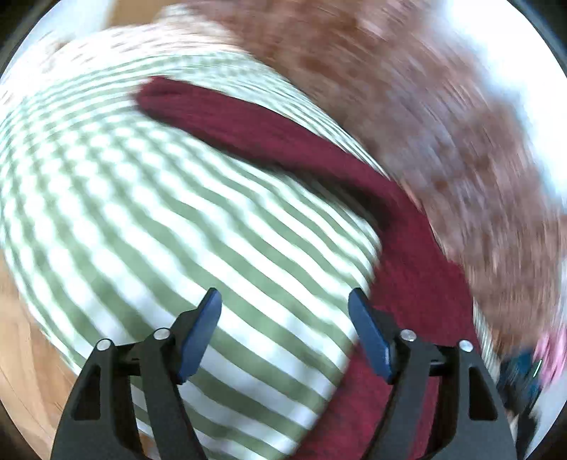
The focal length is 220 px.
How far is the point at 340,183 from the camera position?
10.53 inches

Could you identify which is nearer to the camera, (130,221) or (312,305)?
(130,221)

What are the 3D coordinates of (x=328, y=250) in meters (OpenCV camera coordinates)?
(0.044, 0.013, 0.205)

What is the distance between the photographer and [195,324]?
7.6 centimetres

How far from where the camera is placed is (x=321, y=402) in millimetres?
121

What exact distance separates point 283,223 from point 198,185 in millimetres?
81

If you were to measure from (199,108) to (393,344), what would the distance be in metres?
0.269

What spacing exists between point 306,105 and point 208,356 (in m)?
0.418

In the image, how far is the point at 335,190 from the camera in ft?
0.874

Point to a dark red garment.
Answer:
(408, 269)

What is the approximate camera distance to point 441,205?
1.428ft

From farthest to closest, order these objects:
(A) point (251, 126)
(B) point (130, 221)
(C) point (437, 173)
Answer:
(C) point (437, 173)
(A) point (251, 126)
(B) point (130, 221)

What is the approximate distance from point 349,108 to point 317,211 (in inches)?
13.02

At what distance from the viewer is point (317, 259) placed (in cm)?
19.3

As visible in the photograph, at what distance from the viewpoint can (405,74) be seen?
0.276 m

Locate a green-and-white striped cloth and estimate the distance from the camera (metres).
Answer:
(160, 219), 0.135 metres

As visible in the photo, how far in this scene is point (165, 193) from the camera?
0.479 feet

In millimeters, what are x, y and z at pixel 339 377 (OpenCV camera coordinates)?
(43, 107, 137)

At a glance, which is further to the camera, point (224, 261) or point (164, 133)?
point (164, 133)
